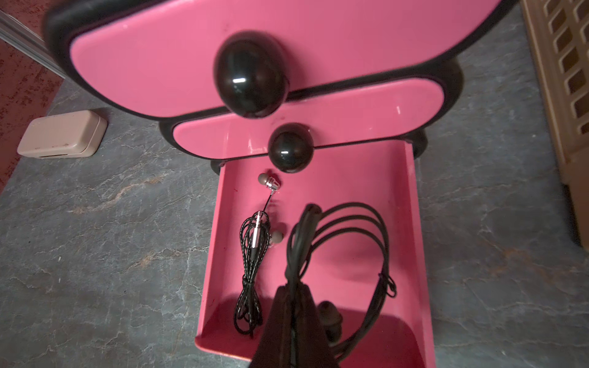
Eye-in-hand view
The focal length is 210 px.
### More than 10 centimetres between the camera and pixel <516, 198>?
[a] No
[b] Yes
b

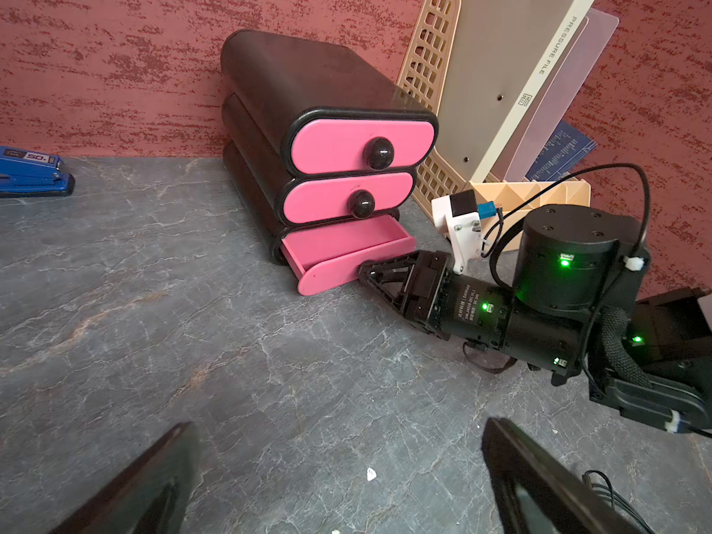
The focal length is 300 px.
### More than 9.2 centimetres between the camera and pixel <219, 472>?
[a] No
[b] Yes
b

